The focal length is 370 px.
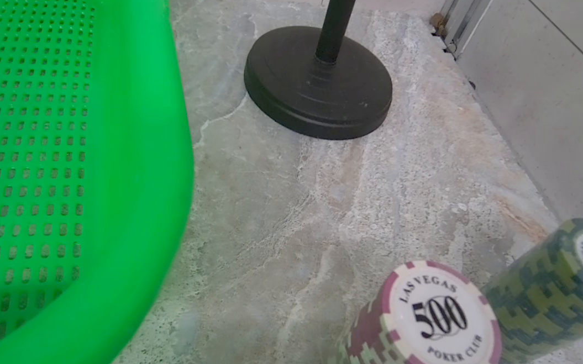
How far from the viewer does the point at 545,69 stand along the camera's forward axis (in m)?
0.326

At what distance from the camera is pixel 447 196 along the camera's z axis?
10.26 inches

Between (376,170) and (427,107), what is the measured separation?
0.096m

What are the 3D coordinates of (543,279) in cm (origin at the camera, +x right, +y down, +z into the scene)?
(10.4, 3.9, 15.7)

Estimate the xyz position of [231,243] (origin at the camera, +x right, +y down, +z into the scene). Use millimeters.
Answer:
(-33, 33, 199)

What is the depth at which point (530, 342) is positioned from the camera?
0.554ft

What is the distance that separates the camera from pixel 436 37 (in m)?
0.417

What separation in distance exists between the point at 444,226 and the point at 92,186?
21.0cm

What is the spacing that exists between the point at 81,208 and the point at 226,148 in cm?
9.4

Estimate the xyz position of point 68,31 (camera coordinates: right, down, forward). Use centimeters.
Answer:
(-16.1, -9.9, 27.3)

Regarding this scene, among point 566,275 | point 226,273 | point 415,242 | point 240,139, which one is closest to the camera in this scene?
point 566,275

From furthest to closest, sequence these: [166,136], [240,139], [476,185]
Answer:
[476,185], [240,139], [166,136]

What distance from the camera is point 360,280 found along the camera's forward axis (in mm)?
202

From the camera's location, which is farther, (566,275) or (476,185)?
(476,185)

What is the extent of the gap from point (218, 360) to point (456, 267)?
0.485 feet

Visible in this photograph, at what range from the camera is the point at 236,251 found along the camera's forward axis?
0.647ft

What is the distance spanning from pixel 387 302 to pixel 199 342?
3.59 inches

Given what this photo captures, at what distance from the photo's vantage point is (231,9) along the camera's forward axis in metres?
0.368

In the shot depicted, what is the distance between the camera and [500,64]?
0.369 meters

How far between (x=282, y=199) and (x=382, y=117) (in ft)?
0.352

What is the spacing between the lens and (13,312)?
0.146 meters

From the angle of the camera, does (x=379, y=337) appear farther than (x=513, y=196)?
No

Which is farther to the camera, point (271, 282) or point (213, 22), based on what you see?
point (213, 22)
